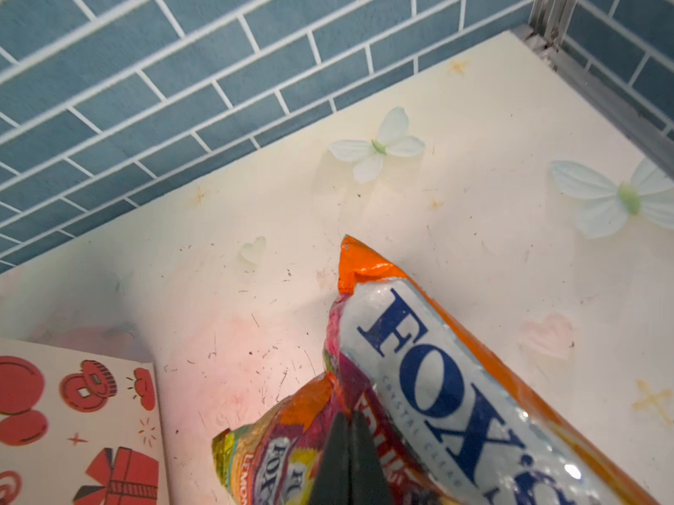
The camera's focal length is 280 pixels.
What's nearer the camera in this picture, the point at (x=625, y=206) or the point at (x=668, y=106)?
The point at (x=625, y=206)
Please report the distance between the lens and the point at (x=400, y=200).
30.9 centimetres
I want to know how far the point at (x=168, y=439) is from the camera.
27.1 centimetres
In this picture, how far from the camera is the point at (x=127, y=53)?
31.2 centimetres
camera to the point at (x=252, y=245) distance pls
34.1 centimetres
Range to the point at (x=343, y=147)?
36.7 centimetres
